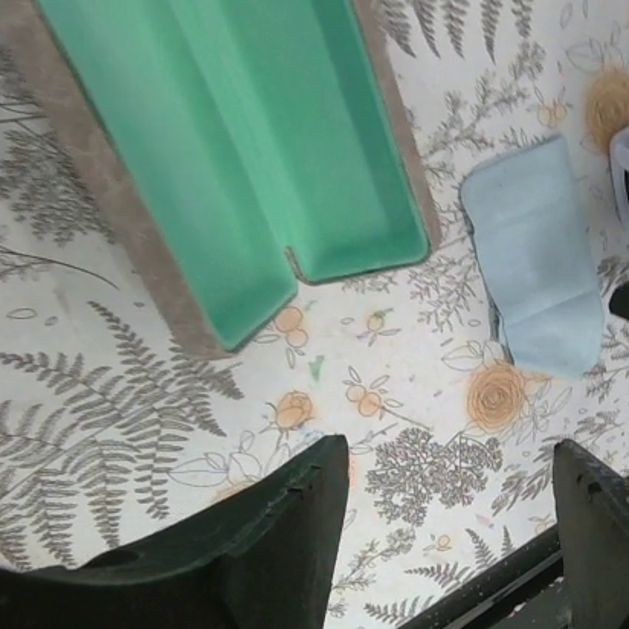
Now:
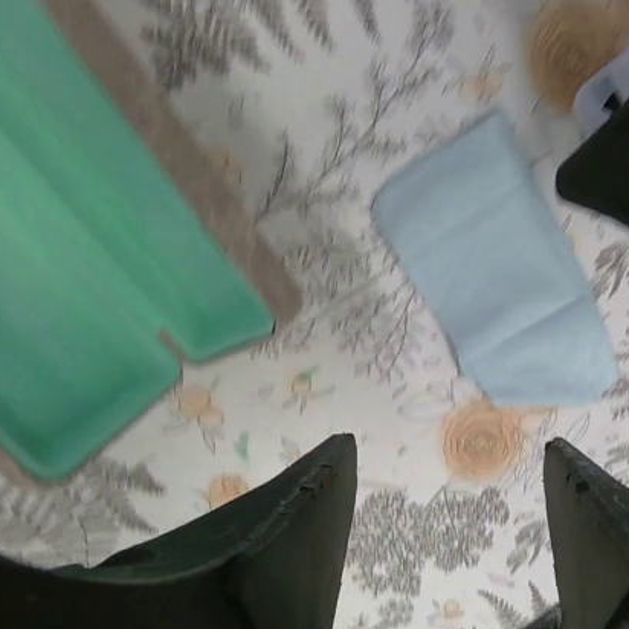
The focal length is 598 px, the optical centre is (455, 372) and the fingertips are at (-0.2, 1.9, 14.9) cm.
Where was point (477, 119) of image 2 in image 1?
[546, 138]
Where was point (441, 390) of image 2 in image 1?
[476, 347]
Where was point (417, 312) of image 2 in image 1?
[473, 279]
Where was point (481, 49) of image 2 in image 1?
[556, 88]
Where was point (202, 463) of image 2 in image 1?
[279, 378]
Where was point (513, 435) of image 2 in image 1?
[518, 396]
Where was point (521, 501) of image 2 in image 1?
[512, 453]
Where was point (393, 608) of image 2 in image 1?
[399, 537]
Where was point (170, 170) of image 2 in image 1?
[389, 112]
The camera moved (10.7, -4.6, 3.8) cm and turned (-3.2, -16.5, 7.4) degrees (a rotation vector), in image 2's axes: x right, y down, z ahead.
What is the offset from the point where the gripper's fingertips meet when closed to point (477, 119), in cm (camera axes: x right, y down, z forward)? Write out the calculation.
In image 1: (546, 138)
Lens distortion: small
With the camera's turn undone = (546, 138) rotated by (3.2, 16.5, -7.4) degrees = (702, 54)
Parallax in x = 702 - 477 = 225 px
Pixels from centre = 702 - 455 = 247 px
Depth = (focal length * move right - pixels from centre * move ahead) / parallax = (598 * 10.7 - 247 * 3.8) / 225 = (6398.6 - 938.6) / 225 = 5460 / 225 = 24.3 cm
Right of the camera = (x - centre x) * depth / focal length = (477 - 455) * 24.3 / 598 = 0.9 cm
Down from the camera = (y - centre y) * depth / focal length = (119 - 372) * 24.3 / 598 = -10.3 cm
From the fingertips = (right, down, depth) - fingertips = (0.9, -10.3, 24.3) - (-0.2, 1.9, 14.9) = (1.1, -12.2, 9.4) cm
Between the fingers? no
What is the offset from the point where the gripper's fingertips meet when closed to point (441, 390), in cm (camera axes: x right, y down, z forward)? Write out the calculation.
In image 1: (476, 347)
Lens distortion: small
With the camera's turn undone = (476, 347) rotated by (3.2, 16.5, -7.4) degrees = (649, 297)
Parallax in x = 649 - 441 = 208 px
Pixels from centre = 649 - 455 = 194 px
Depth = (focal length * move right - pixels from centre * move ahead) / parallax = (598 * 10.7 - 194 * 3.8) / 208 = (6398.6 - 737.2) / 208 = 5661.4 / 208 = 27.2 cm
Right of the camera = (x - centre x) * depth / focal length = (441 - 455) * 27.2 / 598 = -0.6 cm
Down from the camera = (y - centre y) * depth / focal length = (390 - 372) * 27.2 / 598 = 0.8 cm
From the fingertips = (right, down, depth) - fingertips = (-0.6, 0.8, 27.2) - (-0.2, 1.9, 14.9) = (-0.4, -1.1, 12.3) cm
Between the fingers? no
